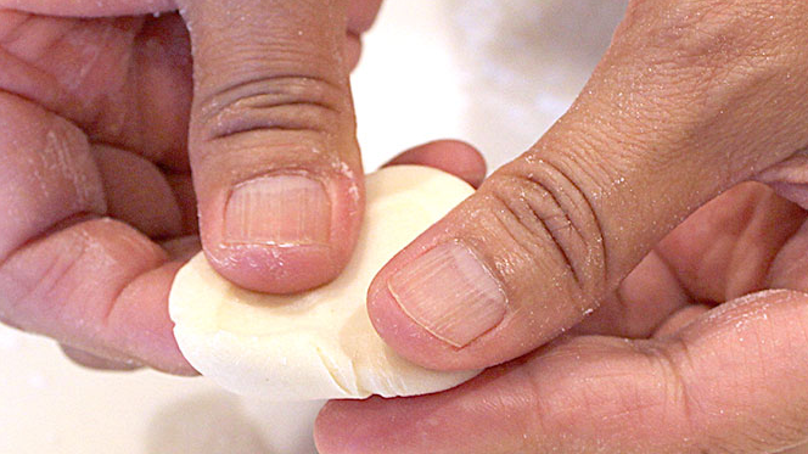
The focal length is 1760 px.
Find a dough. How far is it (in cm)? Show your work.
Pixel: (316, 317)
Endpoints: (205, 375), (470, 192)
Apparent size = sqrt((470 - 205)^2 + (375 - 192)^2) = 322 px
Physical size: about 4.2 cm
Distance = focal length * physical size / apparent size = 1760 * 4.2 / 322 = 23.0 cm
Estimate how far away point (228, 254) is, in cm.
23.3
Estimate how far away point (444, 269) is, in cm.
21.7
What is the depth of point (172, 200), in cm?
30.5
